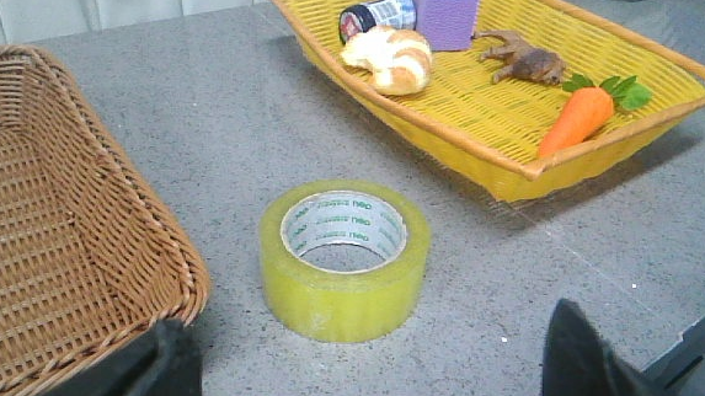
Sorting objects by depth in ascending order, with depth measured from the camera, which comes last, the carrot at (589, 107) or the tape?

the carrot

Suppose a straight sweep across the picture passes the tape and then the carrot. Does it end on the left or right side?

right

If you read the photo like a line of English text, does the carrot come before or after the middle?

after

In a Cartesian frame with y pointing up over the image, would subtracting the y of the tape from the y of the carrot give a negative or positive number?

positive

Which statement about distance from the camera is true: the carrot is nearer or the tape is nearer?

the tape is nearer

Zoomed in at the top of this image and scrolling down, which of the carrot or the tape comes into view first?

the carrot

